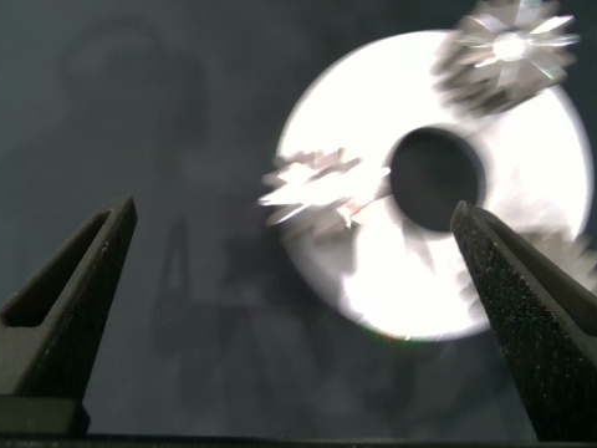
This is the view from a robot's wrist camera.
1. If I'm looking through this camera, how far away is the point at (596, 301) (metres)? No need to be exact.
0.09
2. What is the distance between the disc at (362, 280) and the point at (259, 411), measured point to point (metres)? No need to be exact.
0.08
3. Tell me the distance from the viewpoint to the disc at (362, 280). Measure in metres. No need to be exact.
0.18
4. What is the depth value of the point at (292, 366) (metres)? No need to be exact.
0.19
